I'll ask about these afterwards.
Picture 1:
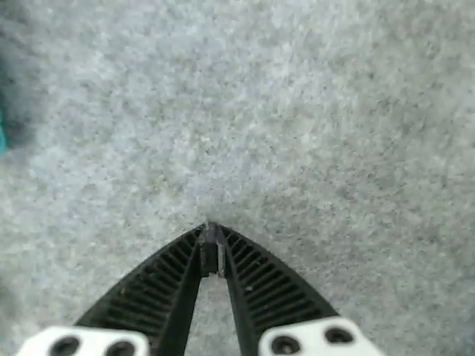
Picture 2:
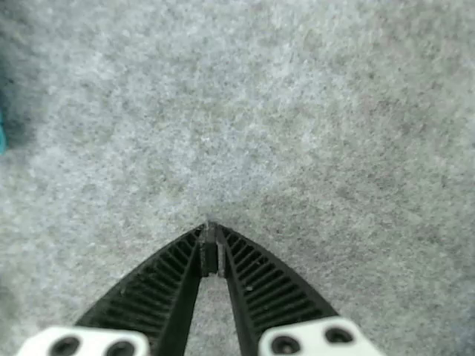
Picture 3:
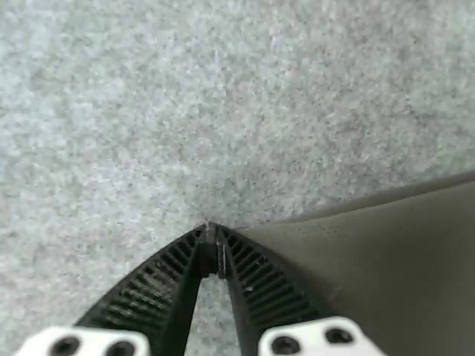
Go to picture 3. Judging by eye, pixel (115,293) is 4 in from the camera.
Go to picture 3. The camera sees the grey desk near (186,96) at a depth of 4 in.
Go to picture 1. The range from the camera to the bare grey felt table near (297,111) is 4 in.
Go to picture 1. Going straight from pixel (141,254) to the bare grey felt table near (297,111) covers 3 in.
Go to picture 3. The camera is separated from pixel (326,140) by 4 in.
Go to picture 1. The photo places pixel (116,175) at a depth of 4 in.
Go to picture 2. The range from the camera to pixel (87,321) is 3 in.
